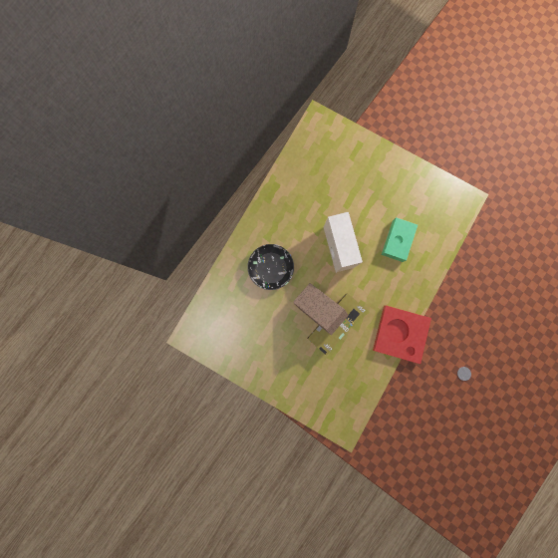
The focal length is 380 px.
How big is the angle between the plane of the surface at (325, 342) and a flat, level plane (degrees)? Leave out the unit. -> 0
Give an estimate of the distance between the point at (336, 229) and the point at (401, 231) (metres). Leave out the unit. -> 0.14
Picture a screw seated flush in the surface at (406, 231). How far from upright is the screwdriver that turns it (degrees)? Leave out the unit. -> 1
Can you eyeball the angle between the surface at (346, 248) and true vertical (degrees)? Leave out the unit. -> 90
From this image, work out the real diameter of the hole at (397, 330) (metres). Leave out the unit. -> 0.04
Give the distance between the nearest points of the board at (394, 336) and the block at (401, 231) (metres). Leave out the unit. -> 0.09
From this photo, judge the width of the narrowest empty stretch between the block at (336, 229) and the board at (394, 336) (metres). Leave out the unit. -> 0.09
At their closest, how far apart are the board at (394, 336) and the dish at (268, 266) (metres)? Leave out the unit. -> 0.18
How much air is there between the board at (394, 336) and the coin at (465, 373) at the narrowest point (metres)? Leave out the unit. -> 0.07
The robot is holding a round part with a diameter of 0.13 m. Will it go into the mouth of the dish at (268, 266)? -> nope
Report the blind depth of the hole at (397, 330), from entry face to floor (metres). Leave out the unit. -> 0.01
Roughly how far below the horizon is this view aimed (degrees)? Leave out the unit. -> 84
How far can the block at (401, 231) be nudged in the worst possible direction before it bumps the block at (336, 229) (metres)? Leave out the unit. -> 0.06
